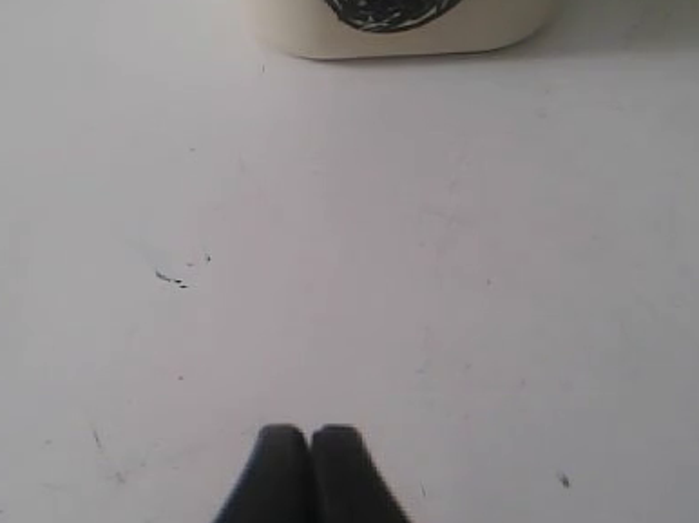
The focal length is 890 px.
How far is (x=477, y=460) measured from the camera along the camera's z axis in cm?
26.6

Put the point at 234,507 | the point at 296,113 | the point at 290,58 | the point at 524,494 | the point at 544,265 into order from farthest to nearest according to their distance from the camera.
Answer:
the point at 290,58 → the point at 296,113 → the point at 544,265 → the point at 524,494 → the point at 234,507

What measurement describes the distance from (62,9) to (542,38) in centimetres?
24.9

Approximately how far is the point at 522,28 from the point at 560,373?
7.89 inches

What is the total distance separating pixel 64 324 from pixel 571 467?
0.172 metres

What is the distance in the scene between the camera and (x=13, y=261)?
327 mm

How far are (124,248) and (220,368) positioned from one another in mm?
73

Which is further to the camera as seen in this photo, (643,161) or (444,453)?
(643,161)

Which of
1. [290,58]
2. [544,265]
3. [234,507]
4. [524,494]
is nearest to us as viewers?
[234,507]

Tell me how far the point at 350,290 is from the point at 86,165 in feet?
0.439

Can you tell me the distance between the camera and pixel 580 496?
258 mm

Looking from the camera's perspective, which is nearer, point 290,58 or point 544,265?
point 544,265

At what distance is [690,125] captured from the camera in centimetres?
39.0

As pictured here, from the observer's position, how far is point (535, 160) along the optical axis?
37.3cm

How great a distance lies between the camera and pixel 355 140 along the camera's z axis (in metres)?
0.383

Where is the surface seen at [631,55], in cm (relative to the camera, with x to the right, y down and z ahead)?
(13.2, -9.7, 43.0)

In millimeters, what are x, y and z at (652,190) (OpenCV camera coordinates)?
(118, -28, 359)

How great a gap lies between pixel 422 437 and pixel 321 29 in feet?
0.704

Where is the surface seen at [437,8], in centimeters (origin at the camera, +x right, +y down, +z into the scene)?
(3.9, -11.4, 40.5)

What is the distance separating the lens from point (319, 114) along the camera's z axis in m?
0.398

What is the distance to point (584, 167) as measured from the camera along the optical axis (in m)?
0.369

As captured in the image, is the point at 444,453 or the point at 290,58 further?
the point at 290,58

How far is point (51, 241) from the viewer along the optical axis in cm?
33.5
